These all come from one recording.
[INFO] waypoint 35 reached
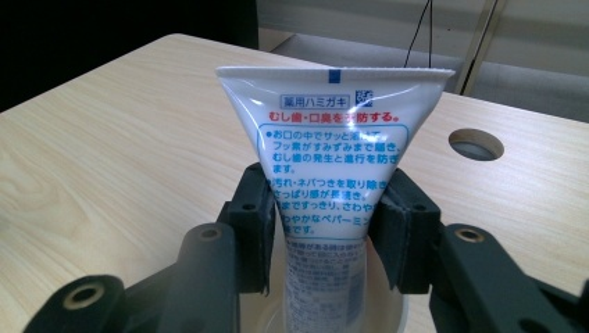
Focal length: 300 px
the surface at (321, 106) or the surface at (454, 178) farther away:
the surface at (454, 178)
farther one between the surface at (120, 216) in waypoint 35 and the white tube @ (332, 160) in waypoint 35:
the surface at (120, 216) in waypoint 35
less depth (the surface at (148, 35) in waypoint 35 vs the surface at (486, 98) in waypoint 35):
the surface at (148, 35) in waypoint 35
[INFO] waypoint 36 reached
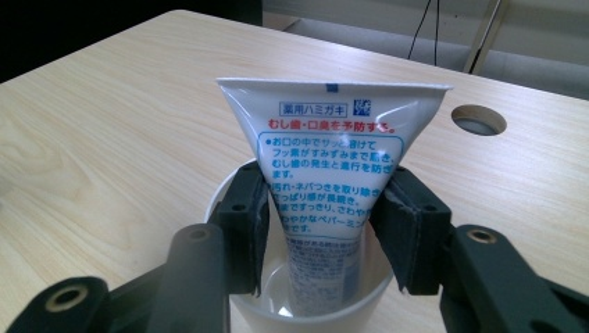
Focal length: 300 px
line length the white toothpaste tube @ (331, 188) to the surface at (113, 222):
221mm
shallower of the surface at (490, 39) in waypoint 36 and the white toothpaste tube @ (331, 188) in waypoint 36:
the white toothpaste tube @ (331, 188) in waypoint 36
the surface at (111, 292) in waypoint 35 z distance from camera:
54mm
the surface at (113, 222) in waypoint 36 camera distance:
238mm
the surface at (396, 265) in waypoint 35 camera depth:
78mm
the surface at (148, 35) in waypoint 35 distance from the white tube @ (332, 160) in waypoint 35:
1161mm
